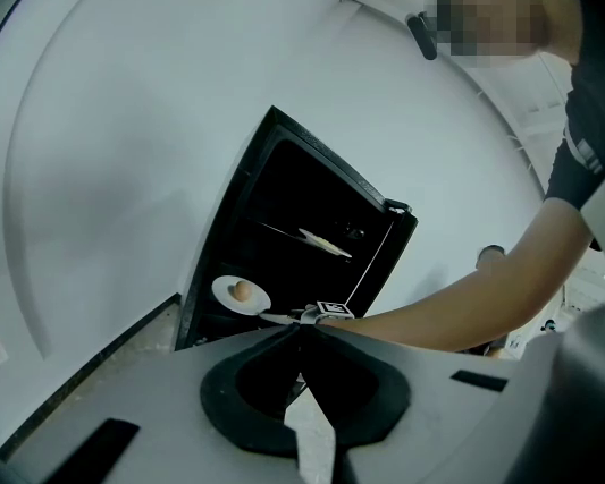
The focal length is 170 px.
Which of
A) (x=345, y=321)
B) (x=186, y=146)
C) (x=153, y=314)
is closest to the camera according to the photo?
(x=345, y=321)

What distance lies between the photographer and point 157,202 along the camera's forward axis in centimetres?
51.7

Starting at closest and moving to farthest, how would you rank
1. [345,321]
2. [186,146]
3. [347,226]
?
[345,321], [347,226], [186,146]

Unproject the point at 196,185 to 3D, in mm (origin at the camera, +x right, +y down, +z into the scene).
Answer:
(-482, -261, 688)

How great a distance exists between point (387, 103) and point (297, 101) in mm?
576

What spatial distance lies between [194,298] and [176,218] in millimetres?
586

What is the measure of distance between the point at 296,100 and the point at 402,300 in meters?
1.480

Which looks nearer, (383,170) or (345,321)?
(345,321)

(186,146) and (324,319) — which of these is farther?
(186,146)

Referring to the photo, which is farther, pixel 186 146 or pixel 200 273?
pixel 186 146

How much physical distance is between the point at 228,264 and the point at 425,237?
3.989 ft

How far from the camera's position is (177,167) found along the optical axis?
0.539 m

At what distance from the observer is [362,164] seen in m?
0.914

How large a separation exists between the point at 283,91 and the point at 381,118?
1.967 feet

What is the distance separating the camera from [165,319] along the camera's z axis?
81.4 centimetres

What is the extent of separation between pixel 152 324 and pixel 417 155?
1917 mm

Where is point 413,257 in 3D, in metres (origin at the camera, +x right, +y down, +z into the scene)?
(0.774, 0.111, 1.076)

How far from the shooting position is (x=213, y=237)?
24.1cm

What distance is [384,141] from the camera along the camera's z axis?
2.930 ft

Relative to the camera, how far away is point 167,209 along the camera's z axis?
0.588m

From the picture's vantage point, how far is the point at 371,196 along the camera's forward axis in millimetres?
356

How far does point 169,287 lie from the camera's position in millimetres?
824

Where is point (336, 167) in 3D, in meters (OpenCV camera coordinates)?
(0.062, -0.135, 0.292)
